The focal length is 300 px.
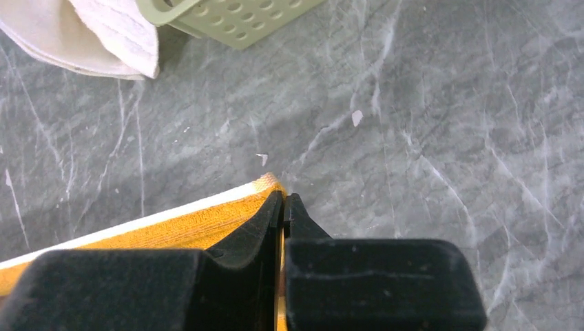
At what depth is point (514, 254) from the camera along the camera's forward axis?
0.180m

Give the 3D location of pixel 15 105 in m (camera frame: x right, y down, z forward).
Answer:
(-0.329, -0.068, 0.345)

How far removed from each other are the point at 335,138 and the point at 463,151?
0.083 m

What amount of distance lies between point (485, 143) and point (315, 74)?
12.1cm

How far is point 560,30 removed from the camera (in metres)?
0.169

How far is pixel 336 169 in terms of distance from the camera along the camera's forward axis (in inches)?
8.51

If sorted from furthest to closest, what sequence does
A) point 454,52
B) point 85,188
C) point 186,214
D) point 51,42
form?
1. point 85,188
2. point 51,42
3. point 454,52
4. point 186,214

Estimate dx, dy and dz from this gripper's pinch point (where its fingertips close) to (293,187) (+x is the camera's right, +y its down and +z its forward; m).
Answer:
(0.002, -0.001, 0.079)

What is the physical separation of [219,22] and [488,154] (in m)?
0.187

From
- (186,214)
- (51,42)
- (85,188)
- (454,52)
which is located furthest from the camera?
(85,188)

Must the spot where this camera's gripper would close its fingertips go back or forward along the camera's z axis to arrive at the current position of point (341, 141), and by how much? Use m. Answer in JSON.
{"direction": "forward", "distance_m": 0.065}

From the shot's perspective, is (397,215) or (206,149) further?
(206,149)

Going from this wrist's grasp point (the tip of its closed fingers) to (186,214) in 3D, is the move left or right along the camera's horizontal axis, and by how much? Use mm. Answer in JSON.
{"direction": "left", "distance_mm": 56}

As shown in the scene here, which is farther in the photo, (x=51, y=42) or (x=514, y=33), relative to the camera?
(x=51, y=42)

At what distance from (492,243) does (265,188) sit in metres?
0.146

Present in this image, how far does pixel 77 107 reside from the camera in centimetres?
30.9

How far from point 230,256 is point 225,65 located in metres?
0.207

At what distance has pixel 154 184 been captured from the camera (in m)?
0.275

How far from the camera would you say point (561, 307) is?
6.80 inches

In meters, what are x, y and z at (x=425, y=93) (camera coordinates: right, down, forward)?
(0.084, -0.046, 0.194)

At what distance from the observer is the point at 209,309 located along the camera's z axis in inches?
1.53

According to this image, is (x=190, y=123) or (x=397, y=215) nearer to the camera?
(x=397, y=215)

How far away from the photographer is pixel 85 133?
30.6cm

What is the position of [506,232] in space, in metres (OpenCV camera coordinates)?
(0.128, 0.042, 0.181)

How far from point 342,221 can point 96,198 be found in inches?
9.98

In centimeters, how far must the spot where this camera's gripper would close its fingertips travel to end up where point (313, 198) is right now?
7.6

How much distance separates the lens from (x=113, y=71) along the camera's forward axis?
0.829 feet
